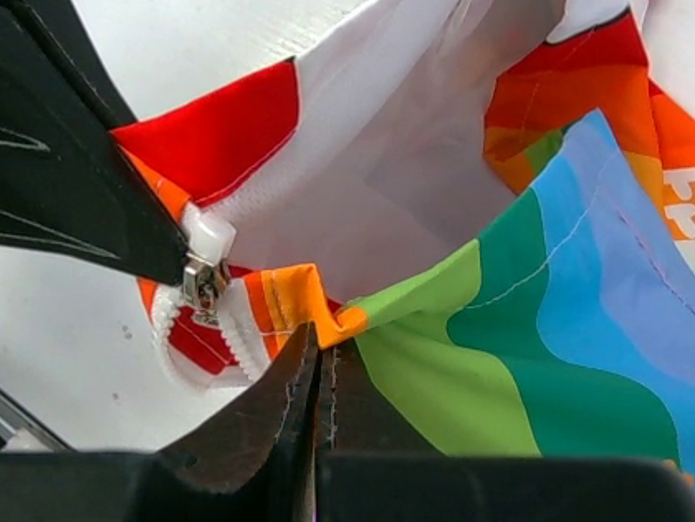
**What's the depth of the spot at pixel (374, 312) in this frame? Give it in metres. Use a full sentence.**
The camera's distance to the spot at pixel (374, 312) comes out to 0.140m.

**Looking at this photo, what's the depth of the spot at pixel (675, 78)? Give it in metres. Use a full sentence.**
The spot at pixel (675, 78) is at a depth of 0.317m.

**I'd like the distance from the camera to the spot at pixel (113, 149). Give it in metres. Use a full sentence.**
The image puts the spot at pixel (113, 149) at a depth of 0.122m.

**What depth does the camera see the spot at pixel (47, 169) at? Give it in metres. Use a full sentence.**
From where the picture was taken, the spot at pixel (47, 169) is about 0.126m away.

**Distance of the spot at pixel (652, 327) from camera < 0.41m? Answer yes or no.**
Yes.

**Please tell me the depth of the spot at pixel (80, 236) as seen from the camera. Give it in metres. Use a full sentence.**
As far as I can tell, the spot at pixel (80, 236) is 0.133m from the camera.

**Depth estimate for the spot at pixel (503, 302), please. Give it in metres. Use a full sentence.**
From where the picture was taken, the spot at pixel (503, 302) is about 0.212m away.

